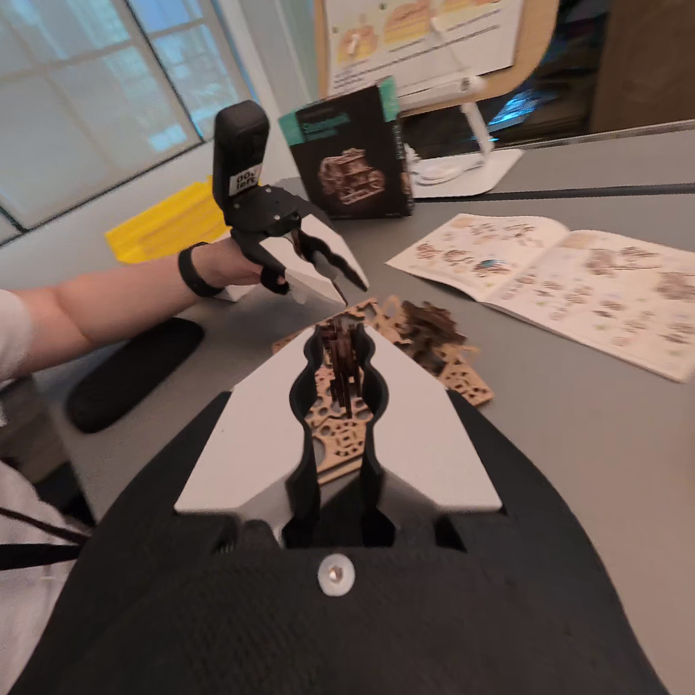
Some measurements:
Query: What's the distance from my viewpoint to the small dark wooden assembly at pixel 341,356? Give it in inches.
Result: 5.3 inches from the camera.
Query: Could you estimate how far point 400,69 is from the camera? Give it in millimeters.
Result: Roughly 441 millimeters from the viewpoint.
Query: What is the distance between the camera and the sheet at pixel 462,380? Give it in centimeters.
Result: Approximately 25.5 centimeters.
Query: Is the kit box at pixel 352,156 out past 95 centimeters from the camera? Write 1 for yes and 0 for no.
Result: 0
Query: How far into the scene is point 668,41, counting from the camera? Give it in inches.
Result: About 68.5 inches.
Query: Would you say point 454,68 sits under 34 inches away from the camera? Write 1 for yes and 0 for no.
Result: 1
